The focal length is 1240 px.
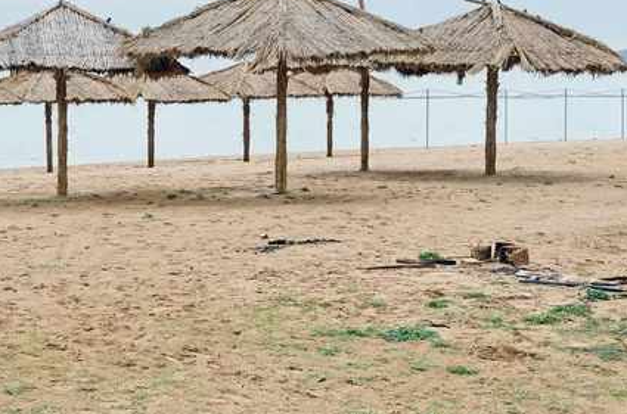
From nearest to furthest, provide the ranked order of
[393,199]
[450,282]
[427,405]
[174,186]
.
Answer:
[427,405], [450,282], [393,199], [174,186]

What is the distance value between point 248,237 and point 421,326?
4385 mm

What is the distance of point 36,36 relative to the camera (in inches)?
653

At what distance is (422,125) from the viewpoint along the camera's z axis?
69.4m

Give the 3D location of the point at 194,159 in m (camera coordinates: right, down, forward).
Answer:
(-2.90, -1.15, 29.92)

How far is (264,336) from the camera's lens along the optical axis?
25.2ft

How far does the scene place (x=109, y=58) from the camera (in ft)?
55.7

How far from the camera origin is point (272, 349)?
7.34m

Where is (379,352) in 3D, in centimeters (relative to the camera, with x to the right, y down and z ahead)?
(39, 85, 727)

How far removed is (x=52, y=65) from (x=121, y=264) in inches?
255

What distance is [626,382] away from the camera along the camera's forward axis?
21.8 feet

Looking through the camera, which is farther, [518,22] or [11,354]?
[518,22]

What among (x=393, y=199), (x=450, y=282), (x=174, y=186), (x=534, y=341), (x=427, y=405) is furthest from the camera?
(x=174, y=186)

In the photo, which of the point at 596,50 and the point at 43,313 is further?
the point at 596,50

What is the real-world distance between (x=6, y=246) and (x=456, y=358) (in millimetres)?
5814

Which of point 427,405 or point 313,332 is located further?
point 313,332

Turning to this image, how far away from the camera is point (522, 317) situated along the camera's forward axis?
815 centimetres

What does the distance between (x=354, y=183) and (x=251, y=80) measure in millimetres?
8366

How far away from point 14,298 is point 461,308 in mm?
3198

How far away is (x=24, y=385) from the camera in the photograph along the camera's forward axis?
6543 millimetres

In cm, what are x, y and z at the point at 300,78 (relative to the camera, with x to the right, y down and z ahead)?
(-29, -279, 2682)

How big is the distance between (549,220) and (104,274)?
17.8 feet

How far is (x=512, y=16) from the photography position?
20.1m
